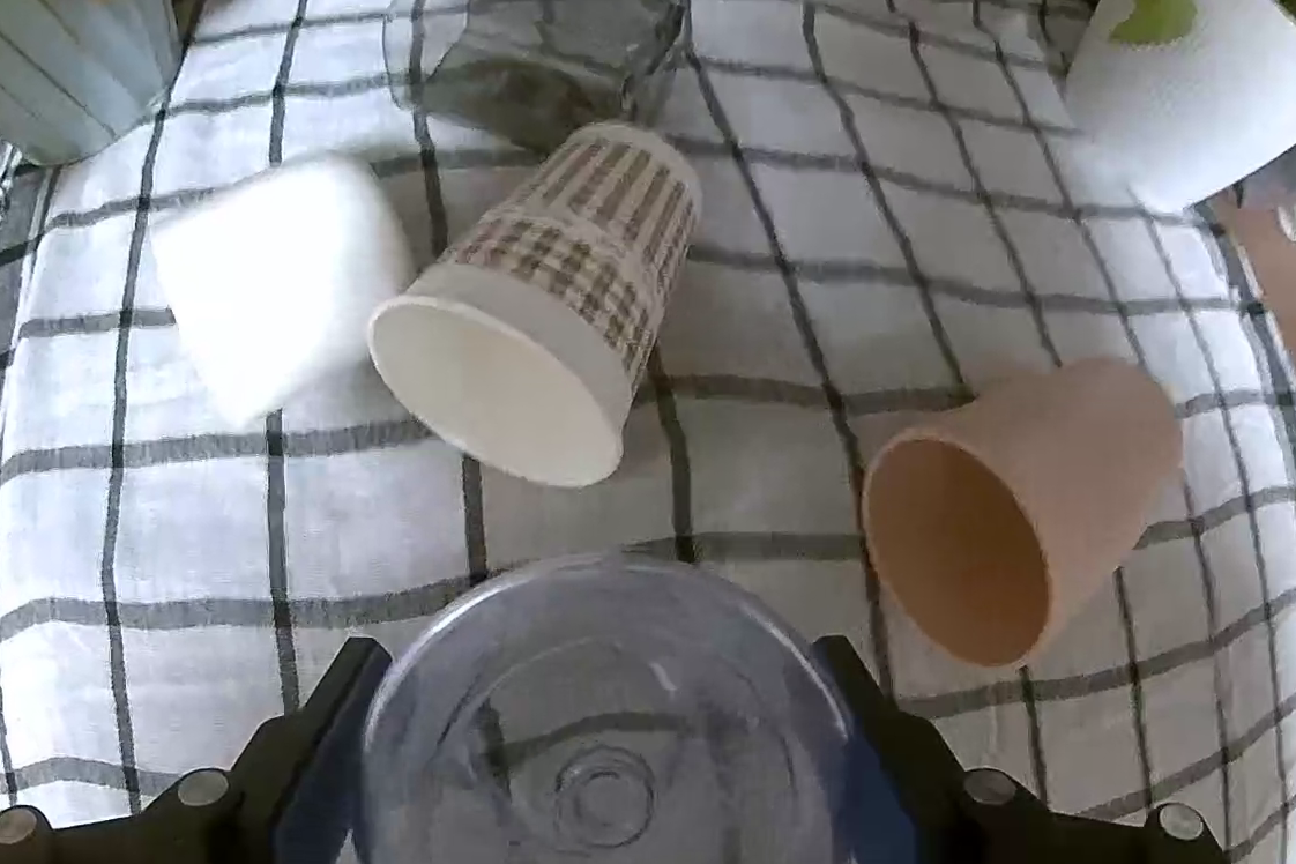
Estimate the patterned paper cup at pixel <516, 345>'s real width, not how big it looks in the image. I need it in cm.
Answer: 5.7 centimeters
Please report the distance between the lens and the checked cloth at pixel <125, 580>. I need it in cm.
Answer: 18.7 centimeters
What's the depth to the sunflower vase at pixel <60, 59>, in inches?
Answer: 7.1 inches
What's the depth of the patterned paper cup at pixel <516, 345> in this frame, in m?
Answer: 0.151 meters
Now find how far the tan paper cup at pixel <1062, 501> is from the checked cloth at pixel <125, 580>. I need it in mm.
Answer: 268 millimeters
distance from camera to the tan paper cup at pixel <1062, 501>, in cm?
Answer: 14.8 centimeters
